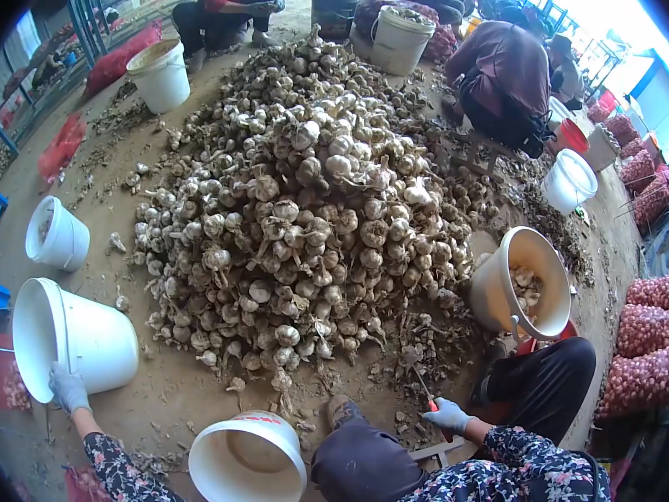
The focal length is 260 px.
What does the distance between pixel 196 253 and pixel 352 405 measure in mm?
563

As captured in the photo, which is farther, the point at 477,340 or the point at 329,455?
the point at 477,340

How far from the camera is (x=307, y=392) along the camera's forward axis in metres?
0.625

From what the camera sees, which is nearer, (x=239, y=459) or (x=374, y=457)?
(x=374, y=457)

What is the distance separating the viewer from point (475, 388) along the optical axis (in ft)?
2.070

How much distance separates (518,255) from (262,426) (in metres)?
0.885

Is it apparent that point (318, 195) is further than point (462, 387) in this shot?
No

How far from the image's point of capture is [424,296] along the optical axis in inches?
29.47

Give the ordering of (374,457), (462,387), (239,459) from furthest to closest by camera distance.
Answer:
(462,387) > (239,459) > (374,457)

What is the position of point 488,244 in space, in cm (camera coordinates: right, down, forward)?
(59.2, -2.8, 86.1)

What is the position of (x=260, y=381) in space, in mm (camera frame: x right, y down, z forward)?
(-201, 351, 613)

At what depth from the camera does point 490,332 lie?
0.727 metres

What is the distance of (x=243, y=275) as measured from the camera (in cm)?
59.4

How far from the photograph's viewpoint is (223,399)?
588mm

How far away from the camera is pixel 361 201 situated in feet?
1.849

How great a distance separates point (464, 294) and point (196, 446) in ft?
2.809

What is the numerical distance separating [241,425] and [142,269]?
637 millimetres

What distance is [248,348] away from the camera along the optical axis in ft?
2.141

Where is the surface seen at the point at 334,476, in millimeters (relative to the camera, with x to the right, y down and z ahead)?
(0, 266, 218)

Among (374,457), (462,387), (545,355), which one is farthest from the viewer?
(462,387)

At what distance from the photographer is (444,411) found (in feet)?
1.471

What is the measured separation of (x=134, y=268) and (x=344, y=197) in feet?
2.436

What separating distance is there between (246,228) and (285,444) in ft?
1.524
